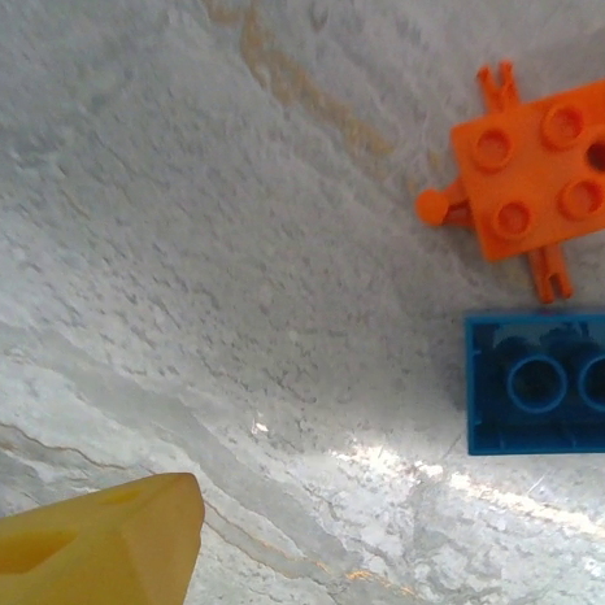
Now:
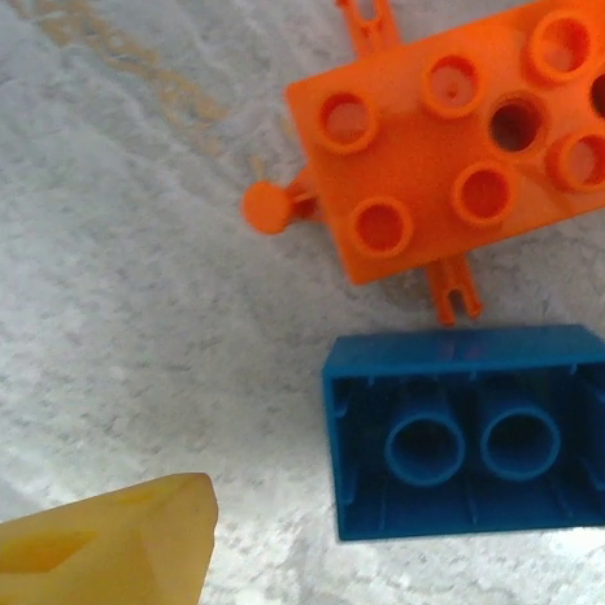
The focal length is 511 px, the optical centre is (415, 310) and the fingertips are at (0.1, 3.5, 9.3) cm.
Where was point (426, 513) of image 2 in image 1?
[535, 441]
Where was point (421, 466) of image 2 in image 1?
[532, 400]
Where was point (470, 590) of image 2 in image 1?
[556, 535]
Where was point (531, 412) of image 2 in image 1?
out of view
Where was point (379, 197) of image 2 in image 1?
[514, 198]
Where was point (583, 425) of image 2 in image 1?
out of view
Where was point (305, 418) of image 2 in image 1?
[431, 379]
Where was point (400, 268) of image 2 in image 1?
[524, 248]
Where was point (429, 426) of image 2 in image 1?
[540, 367]
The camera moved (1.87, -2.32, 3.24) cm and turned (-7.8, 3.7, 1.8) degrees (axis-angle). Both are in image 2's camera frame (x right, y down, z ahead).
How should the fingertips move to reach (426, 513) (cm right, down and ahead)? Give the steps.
Same point in image 1: (535, 441)
Lens distortion: small
Corrected for the turn = (535, 441) rotated by (7.8, -3.7, -1.8) degrees = (501, 365)
Shift in y = 365 − 513 = -148 px
Pixels from centre = 365 − 310 = 55 px
Depth = (focal length × move down − pixels from centre × move ahead) / shift = (511 × (-2.32) − 55 × 3.24) / (-148) = (-1185.52 − 178.2) / (-148) = -1363.72 / (-148) = 9.2 cm
Right of the camera = (x − centre x) × depth / focal length = (426 − 415) × 9.2 / 511 = 0.2 cm
Down from the camera = (y − centre y) × depth / focal length = (513 − 310) × 9.2 / 511 = 3.7 cm
From the fingertips = (right, down, depth) − fingertips = (0.2, 3.7, 9.2) − (0.1, 3.5, 9.3) = (0.1, 0.2, -0.1) cm
If I closed now, would that point be between the fingertips? yes
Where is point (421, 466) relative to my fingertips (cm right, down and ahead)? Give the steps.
Same point in image 1: (532, 400)
Lens distortion: small
Corrected for the turn = (532, 400) rotated by (7.8, -3.7, -1.8) degrees = (498, 326)
Shift in y = 326 − 466 = -140 px
Pixels from centre = 326 − 310 = 16 px
Depth = (focal length × move down − pixels from centre × move ahead) / shift = (511 × (-2.32) − 16 × 3.24) / (-140) = (-1185.52 − 51.84) / (-140) = -1237.36 / (-140) = 8.8 cm
Right of the camera = (x − centre x) × depth / focal length = (421 − 415) × 8.8 / 511 = 0.1 cm
Down from the camera = (y − centre y) × depth / focal length = (466 − 310) × 8.8 / 511 = 2.7 cm
From the fingertips = (right, down, depth) − fingertips = (0.1, 2.7, 8.8) − (0.1, 3.5, 9.3) = (0.0, -0.8, -0.5) cm
If I closed now, would that point be between the fingertips? yes
